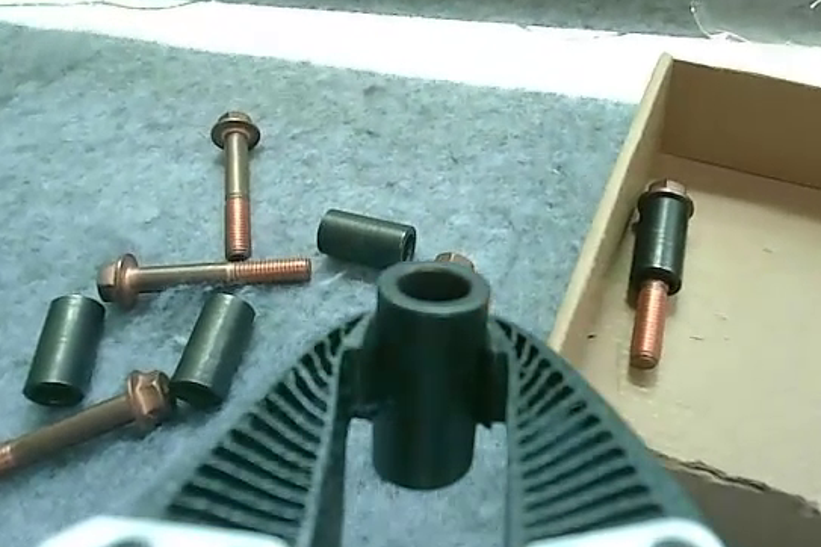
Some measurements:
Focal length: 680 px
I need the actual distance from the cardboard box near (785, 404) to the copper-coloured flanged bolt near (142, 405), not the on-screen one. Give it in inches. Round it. 8 inches.
